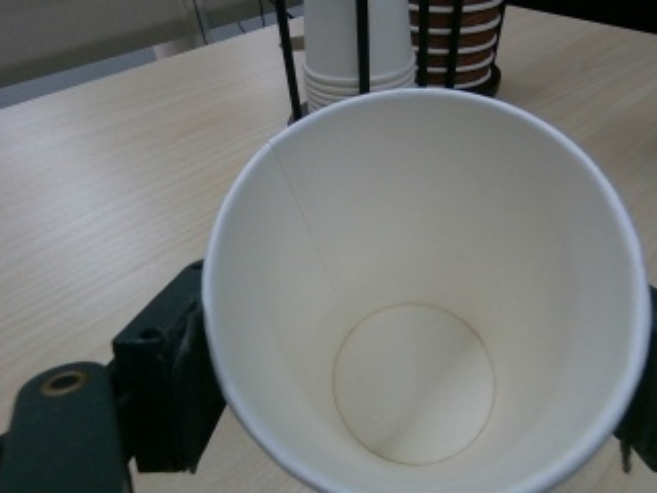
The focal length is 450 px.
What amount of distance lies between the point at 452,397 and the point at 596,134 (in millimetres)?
276

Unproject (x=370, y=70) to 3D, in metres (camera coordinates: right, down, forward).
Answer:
(0.026, -0.105, 0.265)

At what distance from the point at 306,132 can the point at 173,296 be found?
3.7 cm

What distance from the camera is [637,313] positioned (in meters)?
0.059

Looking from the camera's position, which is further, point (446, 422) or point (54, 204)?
point (54, 204)

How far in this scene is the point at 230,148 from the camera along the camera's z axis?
34.7 centimetres

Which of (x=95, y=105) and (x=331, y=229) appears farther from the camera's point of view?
(x=95, y=105)

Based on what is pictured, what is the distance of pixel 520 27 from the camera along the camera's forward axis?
0.469 meters

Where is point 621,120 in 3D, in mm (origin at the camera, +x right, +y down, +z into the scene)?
(214, -92, 308)

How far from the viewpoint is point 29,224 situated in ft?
0.994

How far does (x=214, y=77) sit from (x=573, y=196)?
0.456m

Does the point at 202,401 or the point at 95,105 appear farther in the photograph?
the point at 95,105

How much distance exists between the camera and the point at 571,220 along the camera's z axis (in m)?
0.072

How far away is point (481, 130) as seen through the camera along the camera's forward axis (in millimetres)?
78

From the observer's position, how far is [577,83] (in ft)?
1.177

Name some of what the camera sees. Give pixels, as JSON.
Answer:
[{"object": "white paper cup", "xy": [419, 298]}]

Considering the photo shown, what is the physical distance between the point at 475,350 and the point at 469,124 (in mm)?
59

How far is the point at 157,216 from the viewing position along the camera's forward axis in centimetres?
29.3
